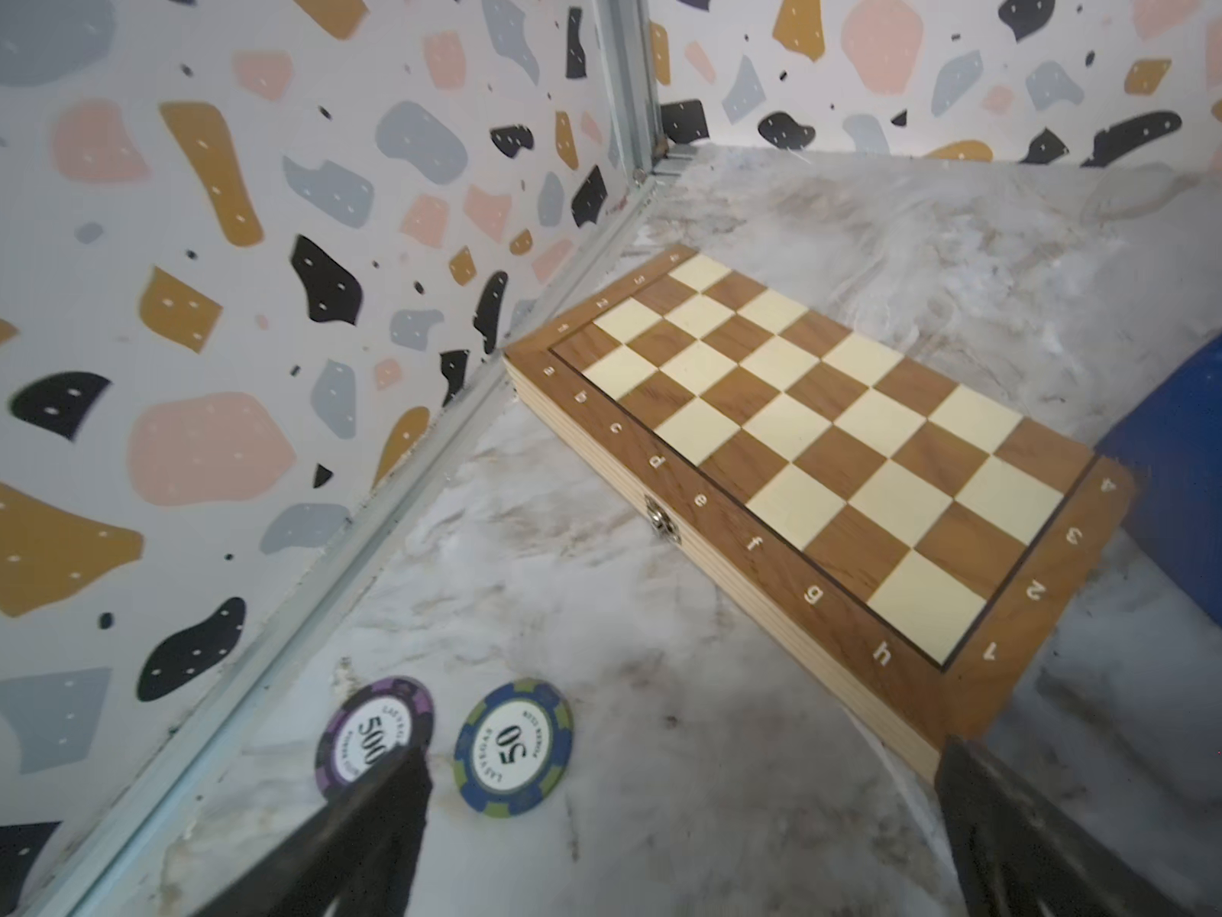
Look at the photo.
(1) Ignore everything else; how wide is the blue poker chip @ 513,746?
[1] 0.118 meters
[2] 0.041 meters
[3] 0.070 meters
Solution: 2
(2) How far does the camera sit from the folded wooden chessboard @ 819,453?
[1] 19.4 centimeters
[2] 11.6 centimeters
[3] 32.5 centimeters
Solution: 1
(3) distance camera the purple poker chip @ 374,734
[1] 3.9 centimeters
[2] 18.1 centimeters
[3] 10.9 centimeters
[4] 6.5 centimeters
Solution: 2
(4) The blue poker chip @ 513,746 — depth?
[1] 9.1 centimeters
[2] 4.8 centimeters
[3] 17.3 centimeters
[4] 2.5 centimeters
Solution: 3
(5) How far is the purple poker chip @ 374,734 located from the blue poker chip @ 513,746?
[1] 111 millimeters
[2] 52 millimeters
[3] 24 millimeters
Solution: 2
